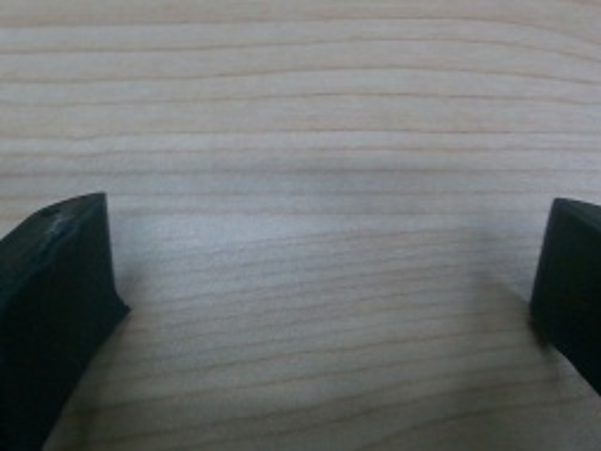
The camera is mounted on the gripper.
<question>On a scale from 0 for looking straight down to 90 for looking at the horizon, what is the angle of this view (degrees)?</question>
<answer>25</answer>
